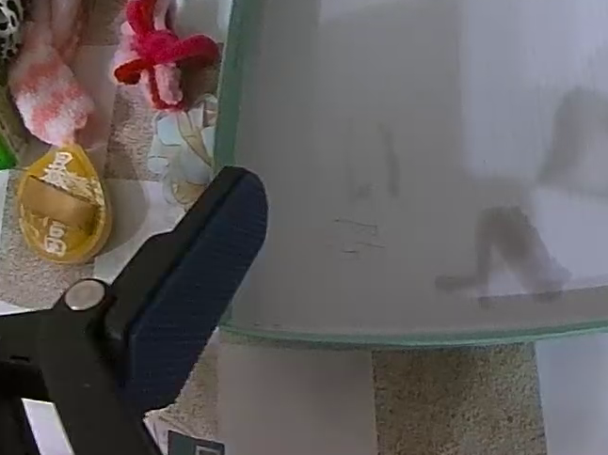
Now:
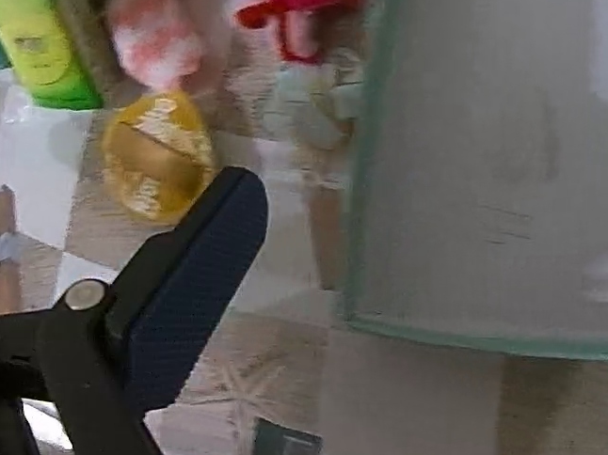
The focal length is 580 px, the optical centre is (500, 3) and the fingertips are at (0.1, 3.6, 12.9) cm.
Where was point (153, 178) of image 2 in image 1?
[59, 222]
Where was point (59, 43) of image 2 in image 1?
out of view
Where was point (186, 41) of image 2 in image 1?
[77, 101]
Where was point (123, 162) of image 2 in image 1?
[34, 211]
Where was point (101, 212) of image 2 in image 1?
[23, 260]
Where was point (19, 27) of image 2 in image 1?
out of view
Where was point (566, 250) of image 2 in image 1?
[414, 254]
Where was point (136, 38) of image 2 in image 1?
[35, 101]
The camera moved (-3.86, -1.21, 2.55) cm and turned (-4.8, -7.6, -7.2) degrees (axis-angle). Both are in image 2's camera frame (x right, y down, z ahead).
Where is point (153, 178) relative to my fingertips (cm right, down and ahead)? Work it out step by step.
Same point in image 1: (59, 222)
Lens distortion: too large to triangulate
Estimated depth ≈ 17.9 cm
Right of the camera ≈ -12.8 cm
Down from the camera ≈ 6.5 cm
From the fingertips = (right, down, depth) - fingertips = (-12.8, 6.5, 17.9) - (0.1, 3.6, 12.9) = (-12.9, 2.9, 5.0) cm
Between the fingers? no
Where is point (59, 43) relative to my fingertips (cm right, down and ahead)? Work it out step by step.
Same point in image 1: out of view, so can't triangulate
Estimated depth ≈ 17.4 cm
Right of the camera ≈ -16.9 cm
Down from the camera ≈ 1.5 cm
From the fingertips = (right, down, depth) - fingertips = (-16.9, 1.5, 17.4) - (0.1, 3.6, 12.9) = (-17.0, -2.1, 4.5) cm
Between the fingers? no
